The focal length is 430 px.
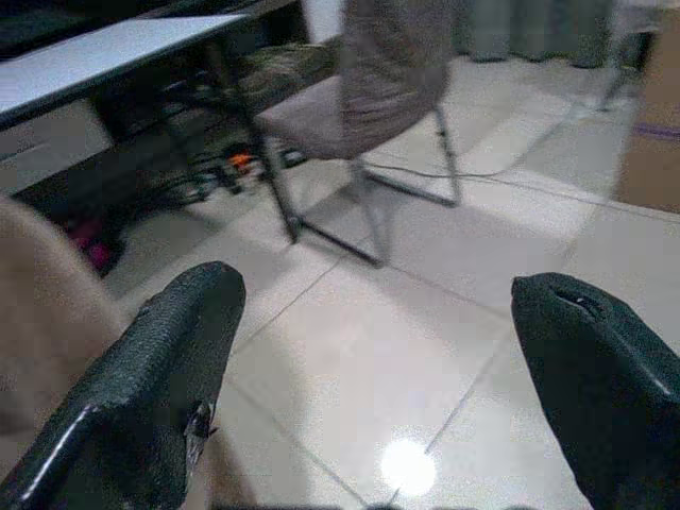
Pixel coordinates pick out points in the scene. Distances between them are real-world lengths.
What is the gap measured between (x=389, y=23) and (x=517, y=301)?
885mm

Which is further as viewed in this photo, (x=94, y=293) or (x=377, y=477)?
(x=377, y=477)

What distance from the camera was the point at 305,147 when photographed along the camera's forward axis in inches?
45.14

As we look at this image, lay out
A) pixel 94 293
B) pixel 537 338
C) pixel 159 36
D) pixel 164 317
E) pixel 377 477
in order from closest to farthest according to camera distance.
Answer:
1. pixel 164 317
2. pixel 537 338
3. pixel 94 293
4. pixel 377 477
5. pixel 159 36

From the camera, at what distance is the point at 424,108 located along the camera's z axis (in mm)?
1100

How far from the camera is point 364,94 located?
945mm

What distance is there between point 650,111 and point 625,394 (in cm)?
127.6

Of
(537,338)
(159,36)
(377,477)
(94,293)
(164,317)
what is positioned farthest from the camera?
(159,36)

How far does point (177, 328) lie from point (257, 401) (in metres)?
1.02

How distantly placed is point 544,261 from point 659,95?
471 millimetres

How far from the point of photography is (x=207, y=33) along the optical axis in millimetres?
973

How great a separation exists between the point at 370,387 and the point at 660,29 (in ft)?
3.37

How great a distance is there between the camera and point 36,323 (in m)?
0.49

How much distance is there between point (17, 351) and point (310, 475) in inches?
23.13

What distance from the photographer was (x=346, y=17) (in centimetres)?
84.2

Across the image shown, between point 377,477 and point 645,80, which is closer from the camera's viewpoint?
point 377,477

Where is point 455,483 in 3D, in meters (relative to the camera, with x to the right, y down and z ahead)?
(0.208, 0.427, 0.800)

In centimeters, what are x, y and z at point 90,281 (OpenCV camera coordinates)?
(-31.6, 3.4, 54.1)

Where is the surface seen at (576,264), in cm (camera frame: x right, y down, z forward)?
(60.3, 2.6, 111.4)

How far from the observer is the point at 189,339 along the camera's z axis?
0.230ft

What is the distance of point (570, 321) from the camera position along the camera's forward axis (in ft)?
0.25

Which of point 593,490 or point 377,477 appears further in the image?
point 377,477

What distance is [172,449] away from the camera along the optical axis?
66mm
